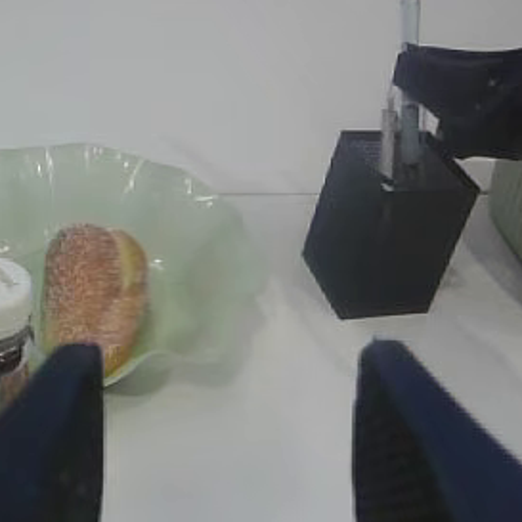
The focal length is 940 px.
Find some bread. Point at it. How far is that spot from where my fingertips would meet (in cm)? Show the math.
Where the fingertips would meet: at (232, 409), depth ≈ 12.0 cm
Bread: at (94, 287), depth ≈ 53.0 cm
Forward = object depth - fingertip depth = 53.0 - 12.0 = 41.0 cm
Right of the fingertips ≈ -7.0 cm
Down from the fingertips ≈ 3.9 cm
Distance = √(forward² + right² + down²) = √(41.0² + (-7.0)² + 3.9²) = 41.8 cm
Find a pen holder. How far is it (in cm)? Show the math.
Position in the image: (379, 239)
Edges: (318, 204), (452, 249)
Span in pixels = √((452 - 318)² + (249 - 204)²) = 141 px
Actual span ≈ 9.5 cm
Depth = focal length · actual span / span in pixels = 940 · 9.5 / 141 = 63.3 cm
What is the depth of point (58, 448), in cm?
9.1
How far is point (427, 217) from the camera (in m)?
0.604
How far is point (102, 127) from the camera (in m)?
0.790
